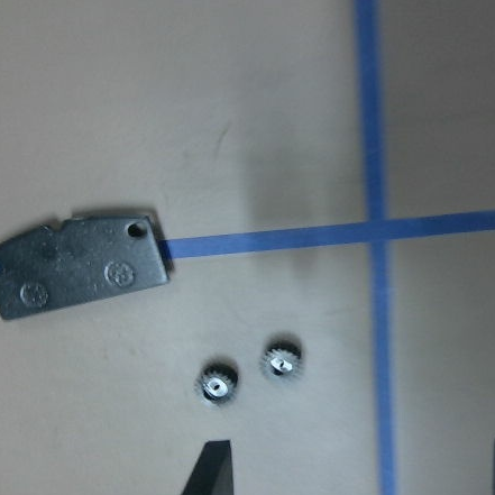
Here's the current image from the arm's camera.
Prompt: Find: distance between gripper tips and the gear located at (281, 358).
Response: 11.6 centimeters away.

